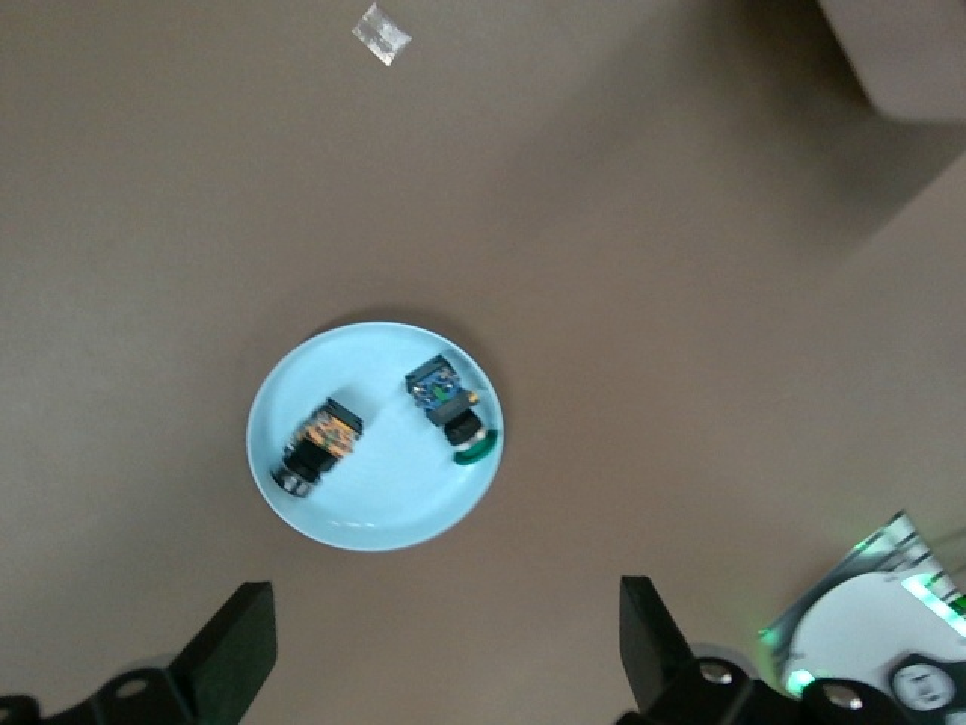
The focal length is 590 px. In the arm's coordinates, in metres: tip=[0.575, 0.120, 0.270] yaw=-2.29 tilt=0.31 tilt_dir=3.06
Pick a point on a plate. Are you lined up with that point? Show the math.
Plate: pixel (397, 491)
Going straight down, the gripper lands at: (399, 332)
Gap right in the image ≈ -0.010 m
Gap up in the image ≈ -0.131 m
Image right, in the arm's axes = (cos(yaw), sin(yaw)) = (cos(-2.29), sin(-2.29)) = (-0.659, -0.752)
Image up, in the arm's axes = (-sin(yaw), cos(yaw)) = (0.752, -0.659)
Move = gap right × image right + gap up × image up = -0.010 × (-0.659, -0.752) + (-0.131) × (0.752, -0.659) = (-0.092, 0.094) m
Goal = tip + move = (0.575, 0.120) + (-0.092, 0.094) = (0.483, 0.214) m
Distance to move = √((-0.092)² + 0.094²) = 0.132 m
Lined up (within 0.02 m)? 0.132 ≥ 0.02, so no
